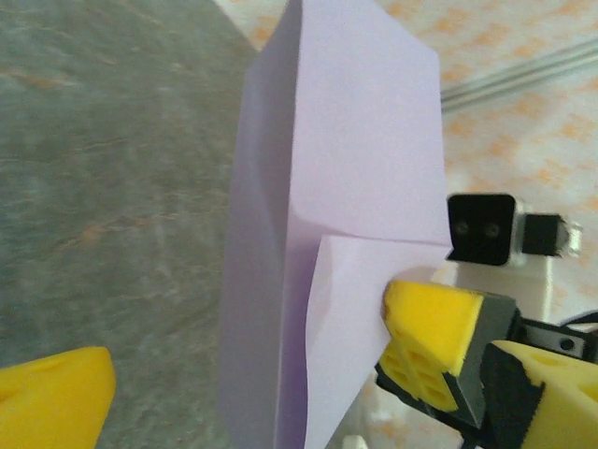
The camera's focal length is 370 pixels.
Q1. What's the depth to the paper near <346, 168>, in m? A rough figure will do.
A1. 0.14 m

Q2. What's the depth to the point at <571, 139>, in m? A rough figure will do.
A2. 0.66 m

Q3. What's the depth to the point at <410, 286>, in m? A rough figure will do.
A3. 0.15 m

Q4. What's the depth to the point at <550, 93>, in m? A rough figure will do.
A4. 0.69 m

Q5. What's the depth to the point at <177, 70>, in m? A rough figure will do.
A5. 0.37 m

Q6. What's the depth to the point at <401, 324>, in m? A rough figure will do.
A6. 0.14 m

